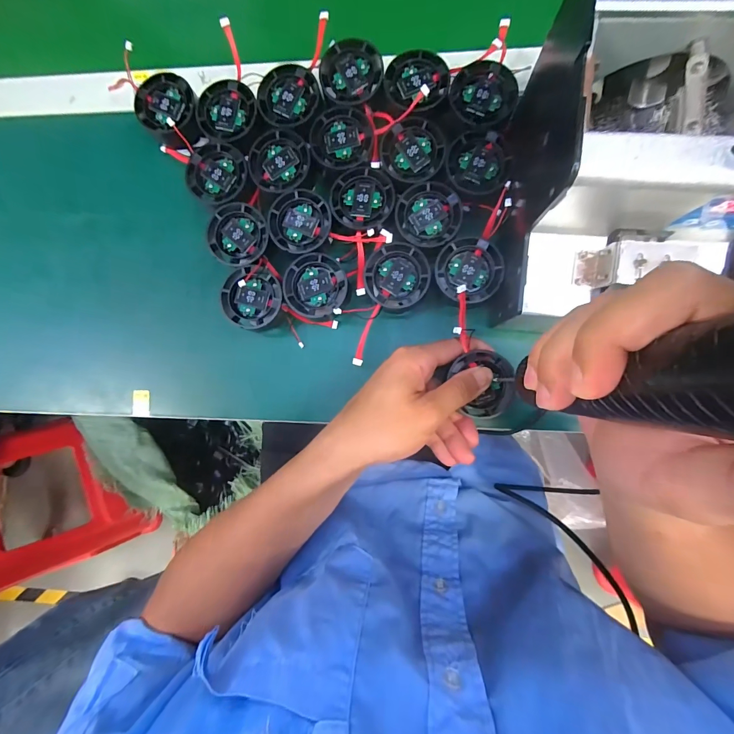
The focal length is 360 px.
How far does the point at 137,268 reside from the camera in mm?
349

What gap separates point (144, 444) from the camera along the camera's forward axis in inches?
30.68

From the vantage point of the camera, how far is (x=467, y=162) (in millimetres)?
287

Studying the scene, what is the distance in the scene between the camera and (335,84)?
298 mm

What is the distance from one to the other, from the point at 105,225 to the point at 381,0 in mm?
2057

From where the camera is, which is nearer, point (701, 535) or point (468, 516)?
point (701, 535)

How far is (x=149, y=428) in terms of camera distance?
0.82 m

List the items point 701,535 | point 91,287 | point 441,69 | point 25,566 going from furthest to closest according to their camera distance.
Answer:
point 25,566 > point 91,287 > point 441,69 > point 701,535

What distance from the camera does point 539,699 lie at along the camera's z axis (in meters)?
0.18

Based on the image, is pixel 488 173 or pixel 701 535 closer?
pixel 701 535

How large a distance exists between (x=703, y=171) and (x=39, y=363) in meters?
0.52

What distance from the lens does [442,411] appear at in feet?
0.82

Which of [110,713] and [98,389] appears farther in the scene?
[98,389]

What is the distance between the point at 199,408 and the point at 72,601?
1.880 ft

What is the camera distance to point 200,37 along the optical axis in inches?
58.47

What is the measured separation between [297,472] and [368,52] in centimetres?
34.0

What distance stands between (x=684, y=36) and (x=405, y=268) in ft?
0.63

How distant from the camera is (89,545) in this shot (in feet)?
3.04

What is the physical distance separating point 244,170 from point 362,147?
0.333ft

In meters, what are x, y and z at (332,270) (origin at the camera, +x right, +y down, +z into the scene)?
(-0.029, -0.080, 0.296)

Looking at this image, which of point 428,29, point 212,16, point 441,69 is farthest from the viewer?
point 428,29

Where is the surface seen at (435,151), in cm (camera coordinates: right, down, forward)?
(5.6, -17.5, 29.0)

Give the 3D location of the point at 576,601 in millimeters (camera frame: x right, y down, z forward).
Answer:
(154, 172, 262)
